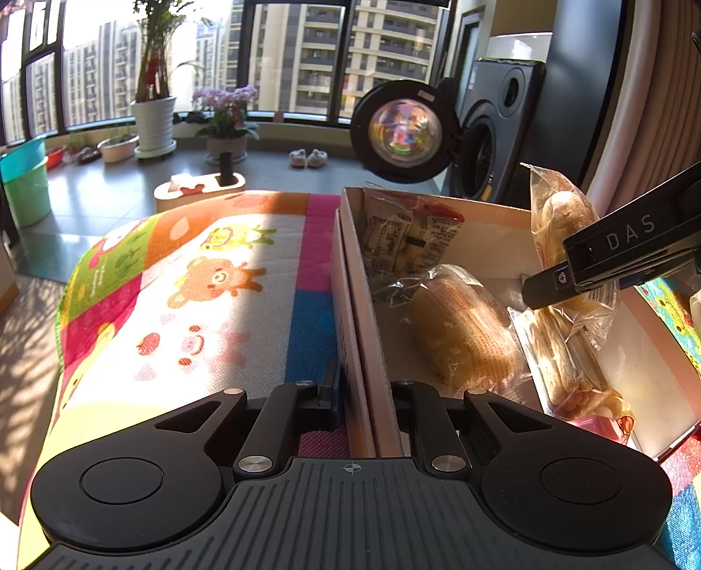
pixel (83, 175) range from camera (inches) = 63.1
pixel (404, 70) minus pixel (316, 245) depth (inches) = 65.0
line length pixel (126, 241) to pixel (83, 175) (inches) = 83.4
sensor-to-pixel (491, 38) distance (inches) = 41.9
pixel (264, 567) distance from lens (inches) = 1.3
